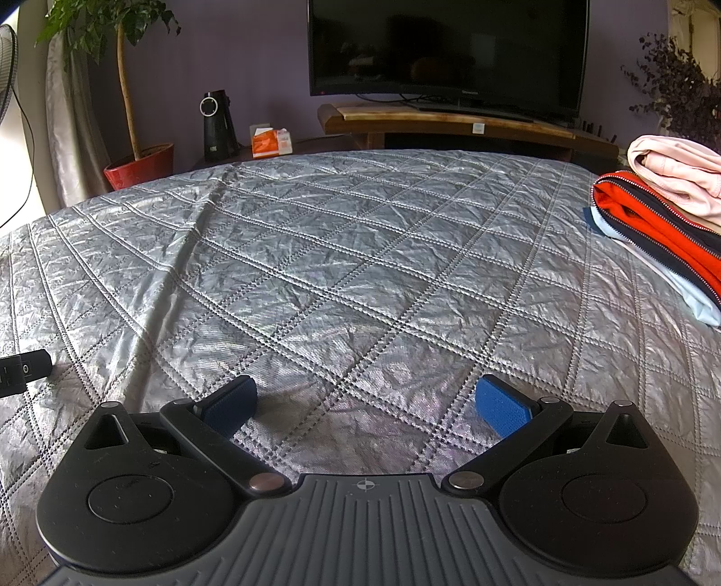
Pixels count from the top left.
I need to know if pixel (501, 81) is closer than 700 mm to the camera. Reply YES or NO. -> NO
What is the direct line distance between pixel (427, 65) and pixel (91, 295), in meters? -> 1.118 m
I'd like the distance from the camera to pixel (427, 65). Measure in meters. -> 0.891 m
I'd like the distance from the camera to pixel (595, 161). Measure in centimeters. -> 103.2 cm
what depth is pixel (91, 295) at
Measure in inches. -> 8.7 in
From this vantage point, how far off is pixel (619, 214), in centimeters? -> 23.3 cm
